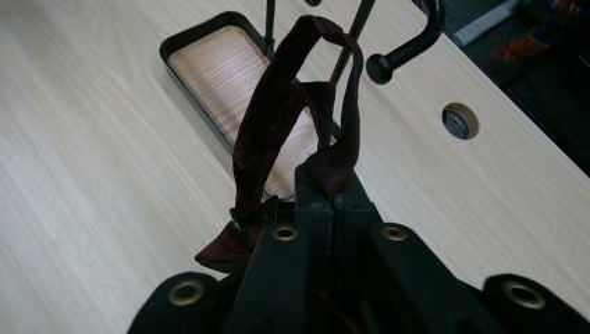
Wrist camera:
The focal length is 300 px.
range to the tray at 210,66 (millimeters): 320
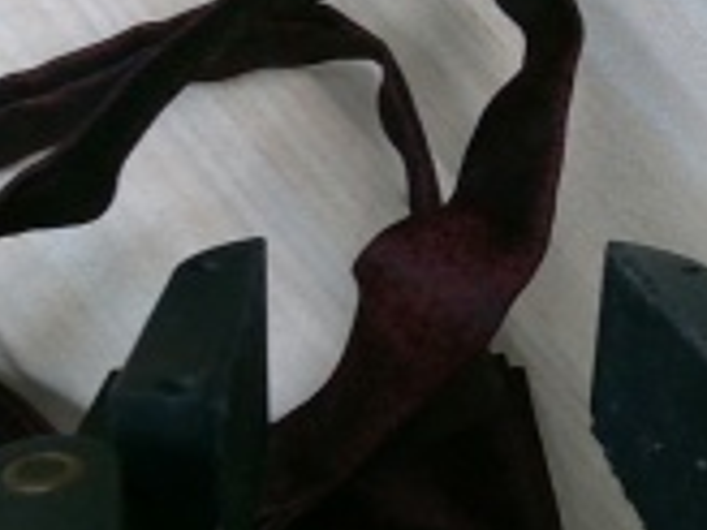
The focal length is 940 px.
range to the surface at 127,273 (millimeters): 145
